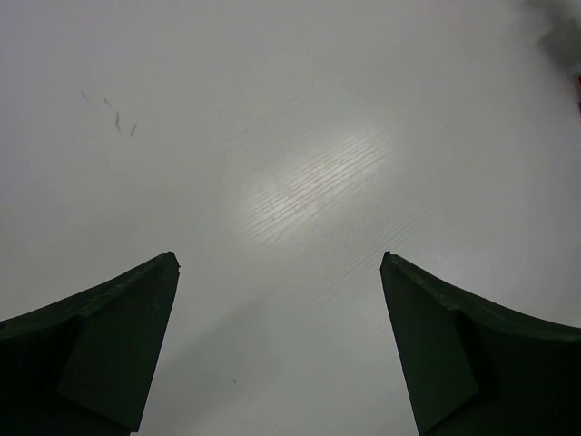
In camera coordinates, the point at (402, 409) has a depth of 14.4 in.
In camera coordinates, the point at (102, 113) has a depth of 13.3 in.
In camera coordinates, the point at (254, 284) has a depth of 13.7 in.
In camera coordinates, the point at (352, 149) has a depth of 15.2 in.
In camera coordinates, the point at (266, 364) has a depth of 13.5 in.
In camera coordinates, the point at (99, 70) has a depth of 13.5 in.
